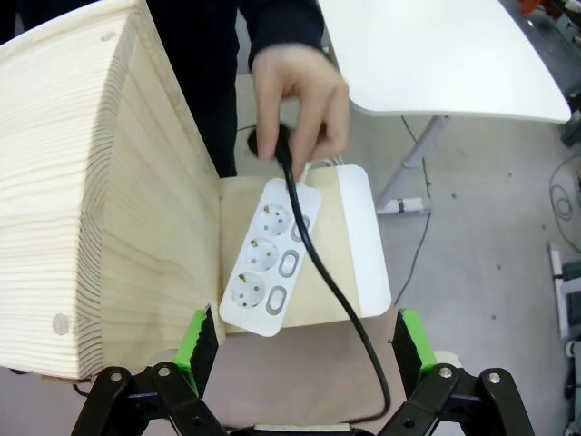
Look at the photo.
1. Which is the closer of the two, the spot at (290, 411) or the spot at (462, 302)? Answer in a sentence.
The spot at (290, 411) is closer.
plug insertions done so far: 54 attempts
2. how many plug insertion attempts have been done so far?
54 attempts
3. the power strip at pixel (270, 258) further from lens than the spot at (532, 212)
nope
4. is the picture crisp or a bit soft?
it's a bit soft and grainy, though the main objects are still easy to make out.
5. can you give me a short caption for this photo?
a hand holding a black plug by its cord
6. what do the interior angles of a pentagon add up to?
540 degrees
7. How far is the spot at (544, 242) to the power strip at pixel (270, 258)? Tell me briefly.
Straight line: 1726mm.
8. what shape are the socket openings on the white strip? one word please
round
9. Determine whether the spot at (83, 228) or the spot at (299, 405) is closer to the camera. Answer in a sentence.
The spot at (83, 228) is nearer the lens.
